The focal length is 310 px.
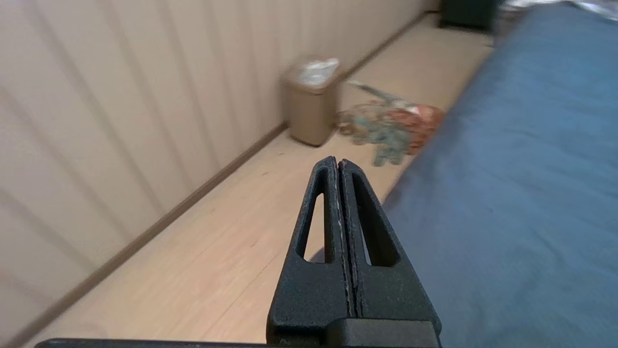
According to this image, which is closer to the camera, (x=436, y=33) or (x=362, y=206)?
(x=362, y=206)

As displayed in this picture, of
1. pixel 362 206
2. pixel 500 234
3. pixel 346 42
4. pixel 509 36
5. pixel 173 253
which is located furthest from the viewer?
pixel 346 42

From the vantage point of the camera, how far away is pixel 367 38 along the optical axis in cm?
155.9

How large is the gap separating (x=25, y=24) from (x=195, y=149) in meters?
0.518

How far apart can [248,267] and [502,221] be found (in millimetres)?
764

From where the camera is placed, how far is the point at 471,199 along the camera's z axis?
41.5 cm

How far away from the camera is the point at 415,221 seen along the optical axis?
40.0 cm

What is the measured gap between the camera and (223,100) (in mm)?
1011

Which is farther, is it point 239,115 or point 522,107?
point 239,115

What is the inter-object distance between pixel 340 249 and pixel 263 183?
111.6 centimetres

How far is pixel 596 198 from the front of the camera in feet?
1.381

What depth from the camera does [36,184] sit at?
712 mm

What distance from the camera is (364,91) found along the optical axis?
1528 mm

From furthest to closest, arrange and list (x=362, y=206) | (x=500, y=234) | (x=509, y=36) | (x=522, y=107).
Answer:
1. (x=509, y=36)
2. (x=522, y=107)
3. (x=500, y=234)
4. (x=362, y=206)

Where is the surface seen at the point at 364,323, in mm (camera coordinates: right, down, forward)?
(12, 30, 64)

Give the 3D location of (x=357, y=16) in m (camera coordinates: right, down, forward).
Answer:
(0.217, -0.714, 1.383)

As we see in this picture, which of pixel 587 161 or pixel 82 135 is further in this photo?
pixel 82 135

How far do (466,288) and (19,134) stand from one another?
84.2 centimetres

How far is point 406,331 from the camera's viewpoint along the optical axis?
64 millimetres

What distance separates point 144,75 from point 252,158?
21.97 inches

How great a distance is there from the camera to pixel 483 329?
332 mm

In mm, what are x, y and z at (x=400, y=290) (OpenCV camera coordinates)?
(22, 27, 76)

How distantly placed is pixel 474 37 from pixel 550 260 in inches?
73.62
